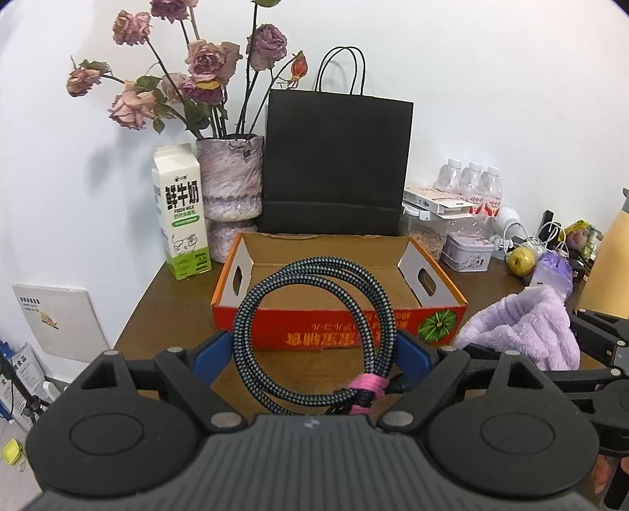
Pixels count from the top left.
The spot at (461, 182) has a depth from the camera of 61 cm.
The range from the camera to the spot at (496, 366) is 8 cm.
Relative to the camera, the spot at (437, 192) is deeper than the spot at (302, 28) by 13 cm.
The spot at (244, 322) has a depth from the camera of 14 cm.
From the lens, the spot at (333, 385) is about 31 cm away.
